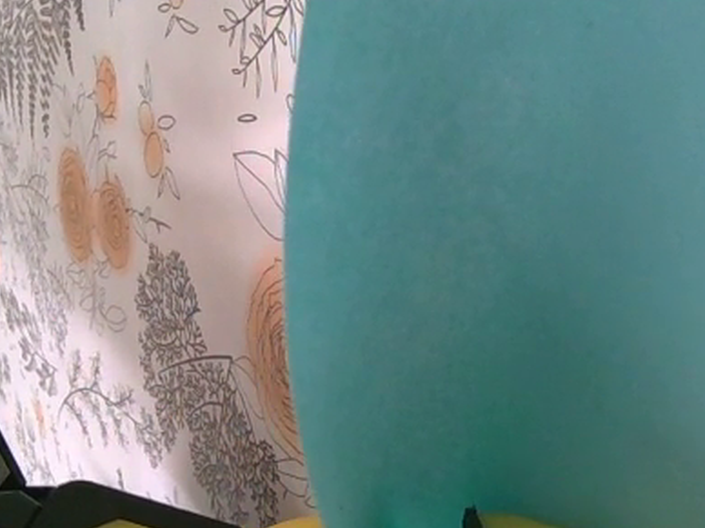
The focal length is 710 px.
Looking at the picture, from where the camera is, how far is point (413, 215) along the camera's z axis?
82 millimetres

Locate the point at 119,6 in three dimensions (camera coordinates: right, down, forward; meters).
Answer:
(-0.062, -0.069, 0.194)

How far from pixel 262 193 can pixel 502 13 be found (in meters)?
0.08

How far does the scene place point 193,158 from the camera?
166 millimetres

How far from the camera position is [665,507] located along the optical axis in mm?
71

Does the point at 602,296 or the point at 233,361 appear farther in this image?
the point at 233,361

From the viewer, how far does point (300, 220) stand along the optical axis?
86 mm

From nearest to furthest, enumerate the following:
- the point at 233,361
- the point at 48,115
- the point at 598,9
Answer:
the point at 598,9, the point at 233,361, the point at 48,115

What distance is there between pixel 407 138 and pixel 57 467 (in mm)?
308

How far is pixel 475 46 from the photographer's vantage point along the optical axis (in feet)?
0.24

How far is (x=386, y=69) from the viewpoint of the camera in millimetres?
79

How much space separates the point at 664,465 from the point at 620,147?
3.3 cm

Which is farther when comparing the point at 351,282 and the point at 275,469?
the point at 275,469

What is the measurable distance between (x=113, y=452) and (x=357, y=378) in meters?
0.19

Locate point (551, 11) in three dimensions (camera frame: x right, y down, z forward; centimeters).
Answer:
(2.0, -2.5, 7.0)

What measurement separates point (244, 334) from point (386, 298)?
0.250 ft

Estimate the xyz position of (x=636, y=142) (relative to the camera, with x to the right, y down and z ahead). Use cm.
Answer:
(2.7, -1.2, 6.7)

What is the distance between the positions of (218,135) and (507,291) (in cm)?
9.3

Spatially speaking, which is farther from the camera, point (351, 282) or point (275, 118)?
point (275, 118)

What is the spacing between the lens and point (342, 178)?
3.28 inches

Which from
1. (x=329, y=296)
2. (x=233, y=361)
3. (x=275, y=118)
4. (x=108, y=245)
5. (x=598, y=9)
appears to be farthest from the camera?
(x=108, y=245)

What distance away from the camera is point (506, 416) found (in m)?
0.08

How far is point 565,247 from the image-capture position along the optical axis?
0.07m
